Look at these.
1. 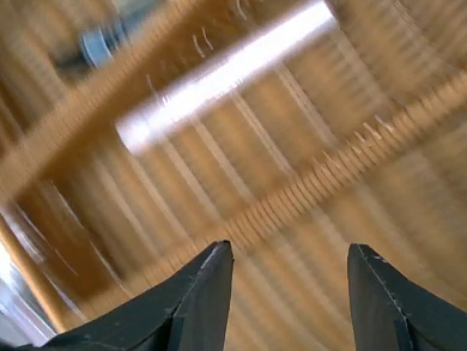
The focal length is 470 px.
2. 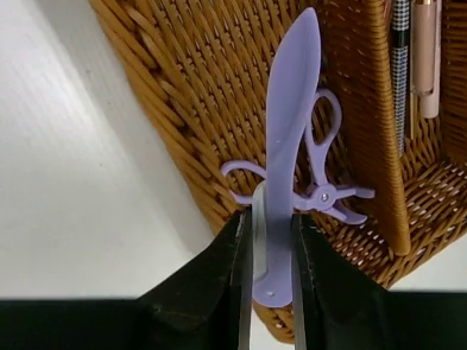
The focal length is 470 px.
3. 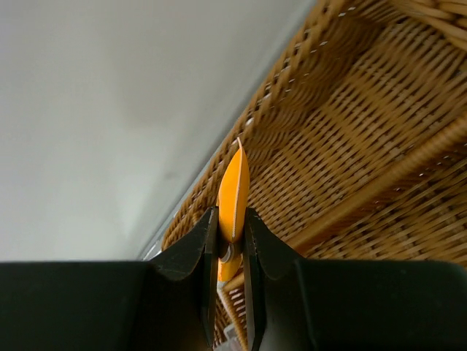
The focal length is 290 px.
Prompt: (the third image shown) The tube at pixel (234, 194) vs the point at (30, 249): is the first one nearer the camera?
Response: yes

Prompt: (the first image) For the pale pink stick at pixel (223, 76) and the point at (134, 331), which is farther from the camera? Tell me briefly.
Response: My answer is the pale pink stick at pixel (223, 76).

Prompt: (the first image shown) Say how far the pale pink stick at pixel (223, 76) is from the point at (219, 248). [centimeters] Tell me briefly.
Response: Close to 11.7 cm.

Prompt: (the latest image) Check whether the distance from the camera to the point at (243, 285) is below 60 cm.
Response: yes

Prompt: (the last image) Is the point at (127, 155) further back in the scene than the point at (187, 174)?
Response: no

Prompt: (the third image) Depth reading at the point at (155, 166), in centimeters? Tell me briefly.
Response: It's roughly 37.7 cm from the lens.

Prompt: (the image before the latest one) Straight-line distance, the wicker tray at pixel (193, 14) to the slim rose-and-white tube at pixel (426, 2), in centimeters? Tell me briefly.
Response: Estimated: 13.2 cm.

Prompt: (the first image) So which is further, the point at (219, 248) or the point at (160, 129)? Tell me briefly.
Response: The point at (160, 129) is further away.

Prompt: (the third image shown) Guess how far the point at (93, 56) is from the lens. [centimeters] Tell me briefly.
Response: It's 21.0 cm away.

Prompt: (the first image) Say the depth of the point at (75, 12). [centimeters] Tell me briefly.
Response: 27.5 cm or so.

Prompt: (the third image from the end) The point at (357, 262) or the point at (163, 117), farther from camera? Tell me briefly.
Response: I think the point at (163, 117).

